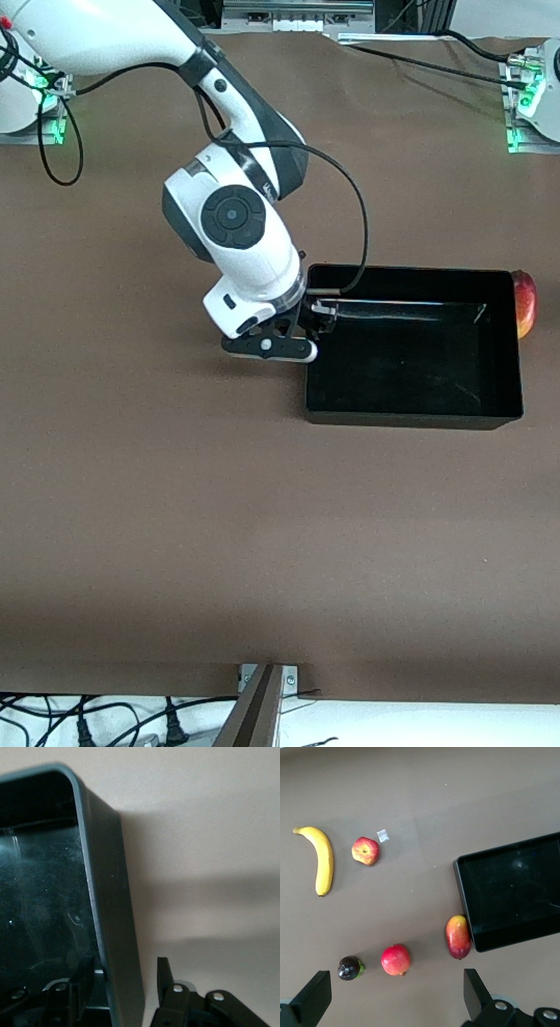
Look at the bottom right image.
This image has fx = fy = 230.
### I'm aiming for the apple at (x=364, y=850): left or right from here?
left

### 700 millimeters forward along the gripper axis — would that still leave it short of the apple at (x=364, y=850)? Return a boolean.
false

